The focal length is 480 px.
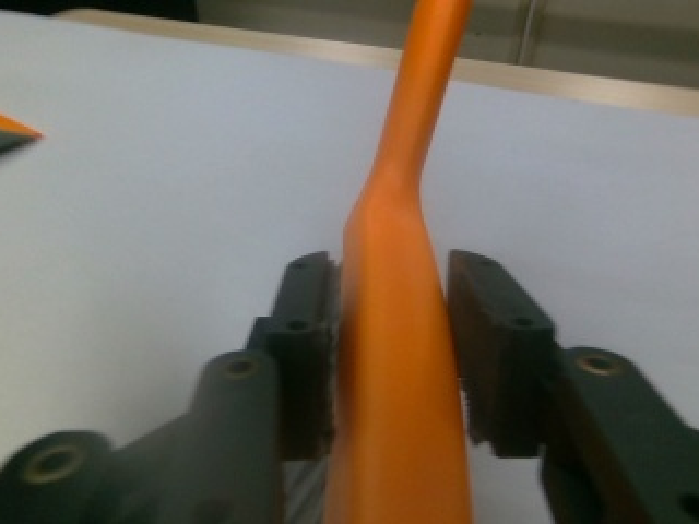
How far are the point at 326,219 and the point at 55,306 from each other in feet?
0.399

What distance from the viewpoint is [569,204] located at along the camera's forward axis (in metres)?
0.235

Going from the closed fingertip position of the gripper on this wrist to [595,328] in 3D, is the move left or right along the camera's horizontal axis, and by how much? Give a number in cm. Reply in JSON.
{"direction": "right", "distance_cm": 8.4}

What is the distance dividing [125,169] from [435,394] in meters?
0.245

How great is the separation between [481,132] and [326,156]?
97 mm

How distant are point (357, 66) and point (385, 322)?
0.319 meters

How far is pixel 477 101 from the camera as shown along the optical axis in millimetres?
319

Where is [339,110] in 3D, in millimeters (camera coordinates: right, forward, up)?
(-7, 314, 101)

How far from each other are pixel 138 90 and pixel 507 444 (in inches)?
14.10

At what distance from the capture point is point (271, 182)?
25.4 cm

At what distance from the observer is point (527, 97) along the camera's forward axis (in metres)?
0.323

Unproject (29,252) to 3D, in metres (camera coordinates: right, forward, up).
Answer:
(-0.148, 0.216, 0.005)

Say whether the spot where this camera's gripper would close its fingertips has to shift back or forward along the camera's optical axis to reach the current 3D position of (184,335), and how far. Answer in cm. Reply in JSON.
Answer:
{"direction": "forward", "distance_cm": 6.7}

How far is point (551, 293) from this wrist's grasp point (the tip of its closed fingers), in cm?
10.8

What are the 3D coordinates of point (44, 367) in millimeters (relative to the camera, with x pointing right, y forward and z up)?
(-111, 170, -38)

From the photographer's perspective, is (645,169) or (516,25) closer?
(645,169)

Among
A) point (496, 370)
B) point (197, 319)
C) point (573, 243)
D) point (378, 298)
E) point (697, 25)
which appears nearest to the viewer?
point (496, 370)

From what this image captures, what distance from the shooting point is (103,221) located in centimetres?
23.1

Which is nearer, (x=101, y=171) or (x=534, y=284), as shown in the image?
(x=534, y=284)

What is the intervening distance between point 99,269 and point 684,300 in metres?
0.244

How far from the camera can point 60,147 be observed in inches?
11.29

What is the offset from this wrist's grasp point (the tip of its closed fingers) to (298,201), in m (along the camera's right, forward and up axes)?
(-0.034, 0.128, 0.039)

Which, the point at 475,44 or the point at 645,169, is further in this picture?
the point at 475,44

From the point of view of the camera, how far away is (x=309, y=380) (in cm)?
7.8

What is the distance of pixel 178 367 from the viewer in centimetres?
16.9

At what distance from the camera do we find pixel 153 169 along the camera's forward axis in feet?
0.873

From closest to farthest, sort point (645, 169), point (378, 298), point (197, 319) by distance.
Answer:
point (378, 298)
point (197, 319)
point (645, 169)
